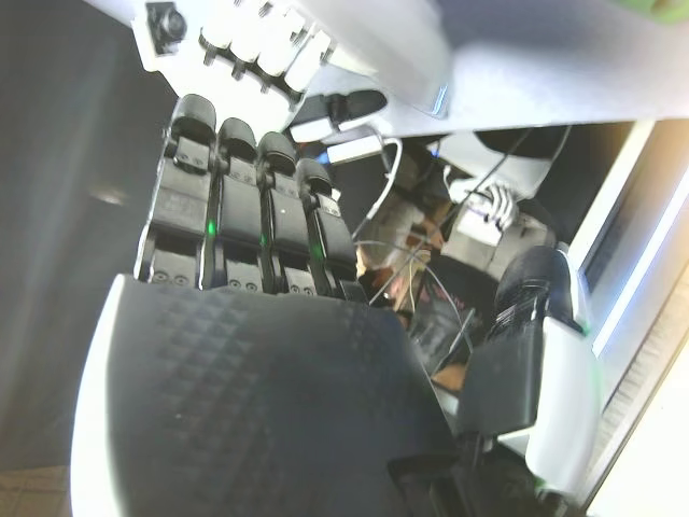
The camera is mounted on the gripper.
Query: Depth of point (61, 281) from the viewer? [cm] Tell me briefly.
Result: Point (61, 281) lies at roughly 67.6 centimetres from the camera.
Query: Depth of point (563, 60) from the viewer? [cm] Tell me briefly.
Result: Point (563, 60) lies at roughly 23.6 centimetres from the camera.
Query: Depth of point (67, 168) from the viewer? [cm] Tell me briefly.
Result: Point (67, 168) lies at roughly 66.5 centimetres from the camera.
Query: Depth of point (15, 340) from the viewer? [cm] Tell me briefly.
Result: Point (15, 340) lies at roughly 65.5 centimetres from the camera.
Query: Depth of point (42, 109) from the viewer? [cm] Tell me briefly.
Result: Point (42, 109) lies at roughly 62.4 centimetres from the camera.
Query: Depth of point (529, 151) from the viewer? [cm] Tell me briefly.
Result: Point (529, 151) lies at roughly 91.5 centimetres from the camera.
